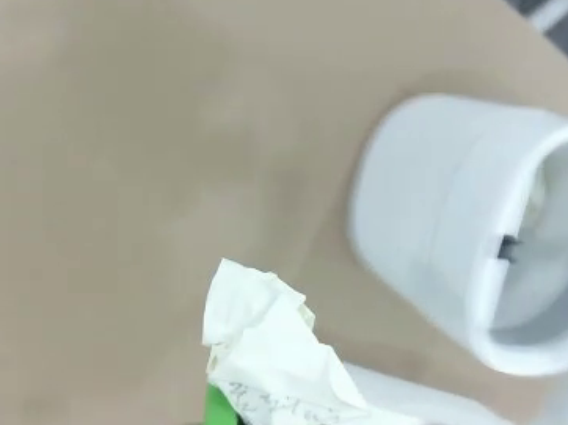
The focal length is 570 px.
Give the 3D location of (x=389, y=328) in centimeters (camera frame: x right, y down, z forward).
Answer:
(7.7, 8.4, 40.4)

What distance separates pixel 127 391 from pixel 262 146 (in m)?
0.18

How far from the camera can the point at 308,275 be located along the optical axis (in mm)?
369

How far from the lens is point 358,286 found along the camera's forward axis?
0.38m

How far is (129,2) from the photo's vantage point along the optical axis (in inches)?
11.35

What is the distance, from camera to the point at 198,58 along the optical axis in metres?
0.31

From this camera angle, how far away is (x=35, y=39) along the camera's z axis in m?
0.28

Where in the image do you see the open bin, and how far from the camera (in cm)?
(504, 253), 24.8 cm

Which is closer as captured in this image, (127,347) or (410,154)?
(410,154)

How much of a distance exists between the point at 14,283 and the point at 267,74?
192 mm

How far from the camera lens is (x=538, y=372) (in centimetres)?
27.5

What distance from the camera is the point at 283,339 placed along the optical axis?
130 mm

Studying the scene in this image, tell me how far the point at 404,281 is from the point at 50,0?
252mm

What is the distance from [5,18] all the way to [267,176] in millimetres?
177

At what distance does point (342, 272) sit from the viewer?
1.238 ft

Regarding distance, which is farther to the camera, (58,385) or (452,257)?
(58,385)

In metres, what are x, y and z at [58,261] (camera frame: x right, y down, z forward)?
(-0.131, 0.028, 0.313)

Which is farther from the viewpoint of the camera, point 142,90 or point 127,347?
point 127,347
